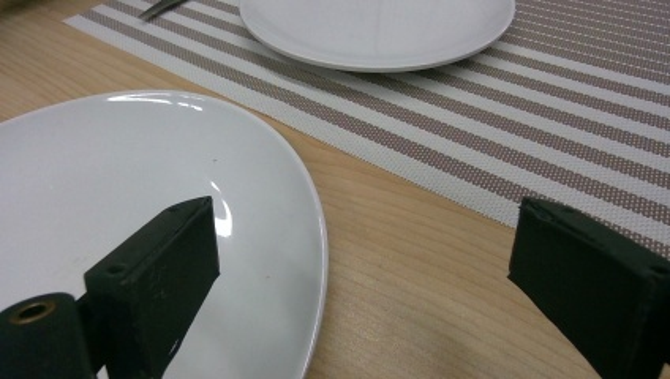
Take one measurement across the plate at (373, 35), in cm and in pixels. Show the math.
True size ~ 15.6 cm
Opposite edges: (253, 36), (500, 36)
Size in pixels = 500 - 253 = 247 px
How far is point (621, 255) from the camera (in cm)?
6.2
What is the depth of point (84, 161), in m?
0.174
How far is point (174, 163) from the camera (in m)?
0.170
